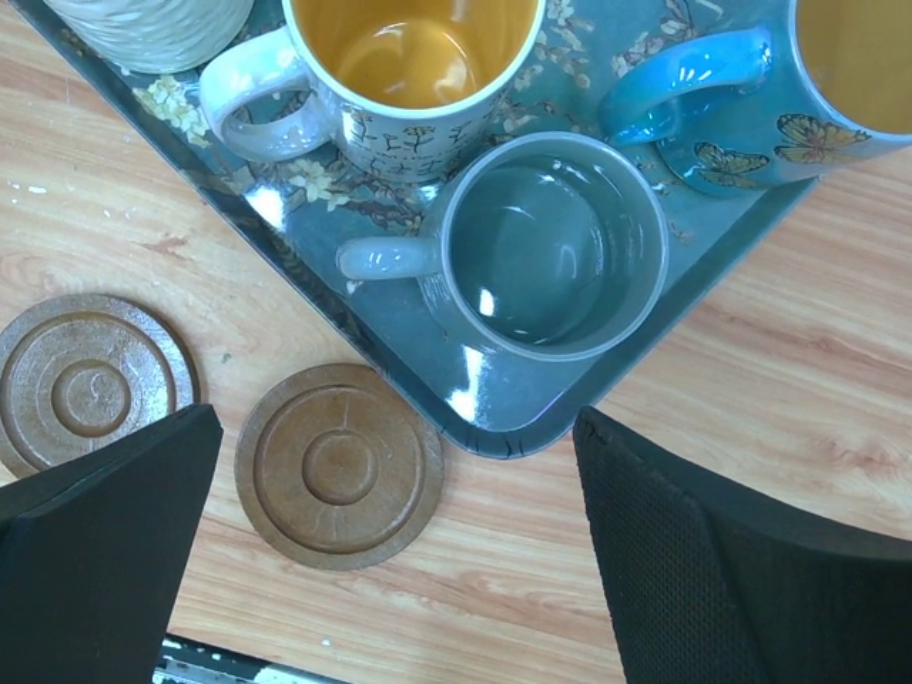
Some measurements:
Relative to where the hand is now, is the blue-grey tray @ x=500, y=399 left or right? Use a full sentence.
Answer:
To center on the blue-grey tray, the arm must translate right.
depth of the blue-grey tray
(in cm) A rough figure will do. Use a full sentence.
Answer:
The blue-grey tray appears at a camera distance of 33 centimeters.
